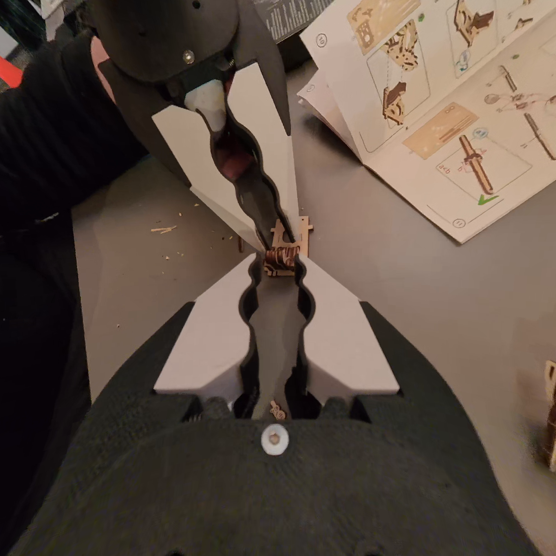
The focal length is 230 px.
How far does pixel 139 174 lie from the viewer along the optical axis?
0.918ft

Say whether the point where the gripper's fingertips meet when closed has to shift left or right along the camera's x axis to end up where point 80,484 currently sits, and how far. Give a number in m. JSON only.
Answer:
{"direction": "left", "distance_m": 0.039}

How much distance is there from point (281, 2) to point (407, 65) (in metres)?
0.170

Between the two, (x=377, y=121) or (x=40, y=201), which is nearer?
(x=377, y=121)

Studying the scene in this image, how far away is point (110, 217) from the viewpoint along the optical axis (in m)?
0.275

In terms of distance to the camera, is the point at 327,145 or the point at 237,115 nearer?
the point at 237,115

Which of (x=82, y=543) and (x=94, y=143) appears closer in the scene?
(x=82, y=543)

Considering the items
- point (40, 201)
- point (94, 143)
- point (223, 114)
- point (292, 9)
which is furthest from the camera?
point (40, 201)

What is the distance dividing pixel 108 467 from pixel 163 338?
0.035m

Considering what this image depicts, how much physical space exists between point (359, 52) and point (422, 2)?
0.140 ft

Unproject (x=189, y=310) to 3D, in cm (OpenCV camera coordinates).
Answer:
(-3.4, 1.2, 8.9)

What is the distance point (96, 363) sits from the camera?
0.713ft

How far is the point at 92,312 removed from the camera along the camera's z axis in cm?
23.9

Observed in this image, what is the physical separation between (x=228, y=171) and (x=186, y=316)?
161 mm

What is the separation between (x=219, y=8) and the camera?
0.389 feet

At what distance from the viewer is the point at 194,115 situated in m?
0.131

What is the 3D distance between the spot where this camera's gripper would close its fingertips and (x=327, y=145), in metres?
0.113

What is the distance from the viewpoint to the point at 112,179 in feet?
0.963

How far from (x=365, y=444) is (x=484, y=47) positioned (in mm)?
248

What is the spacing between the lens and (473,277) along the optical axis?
5.26 inches

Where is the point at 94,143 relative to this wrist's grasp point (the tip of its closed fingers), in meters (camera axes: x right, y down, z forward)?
(-0.194, -0.127, 0.093)

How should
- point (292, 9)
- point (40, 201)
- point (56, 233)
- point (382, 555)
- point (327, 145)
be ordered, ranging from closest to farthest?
point (382, 555) < point (327, 145) < point (292, 9) < point (40, 201) < point (56, 233)

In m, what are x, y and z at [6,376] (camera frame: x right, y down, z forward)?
(-0.224, 0.081, 0.192)

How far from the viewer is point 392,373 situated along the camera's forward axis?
6.8 cm

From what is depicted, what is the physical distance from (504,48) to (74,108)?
1.142ft

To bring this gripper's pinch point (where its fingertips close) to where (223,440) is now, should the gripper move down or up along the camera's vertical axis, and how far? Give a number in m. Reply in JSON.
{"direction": "down", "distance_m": 0.049}

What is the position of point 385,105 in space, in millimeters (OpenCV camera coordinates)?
(74, -118, 159)
